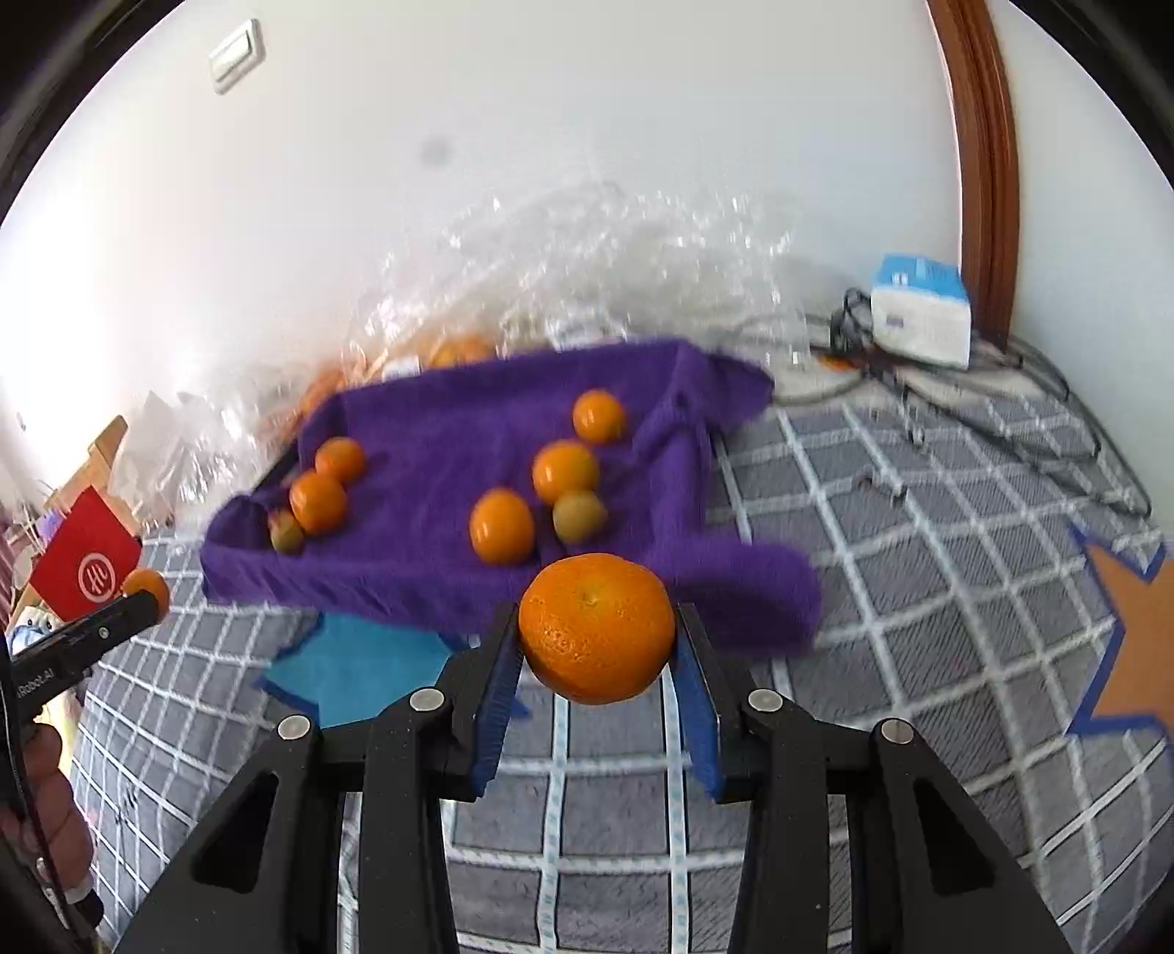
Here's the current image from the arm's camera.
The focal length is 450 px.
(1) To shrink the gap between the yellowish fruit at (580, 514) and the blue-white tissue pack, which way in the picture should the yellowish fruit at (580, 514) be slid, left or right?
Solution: right
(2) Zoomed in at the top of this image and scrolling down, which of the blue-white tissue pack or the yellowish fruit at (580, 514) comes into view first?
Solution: the blue-white tissue pack
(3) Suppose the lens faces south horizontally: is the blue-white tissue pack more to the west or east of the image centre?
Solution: west
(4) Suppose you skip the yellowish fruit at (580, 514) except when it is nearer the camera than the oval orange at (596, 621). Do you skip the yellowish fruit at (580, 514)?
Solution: yes
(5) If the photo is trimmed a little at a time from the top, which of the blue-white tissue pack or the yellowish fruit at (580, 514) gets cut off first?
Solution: the blue-white tissue pack
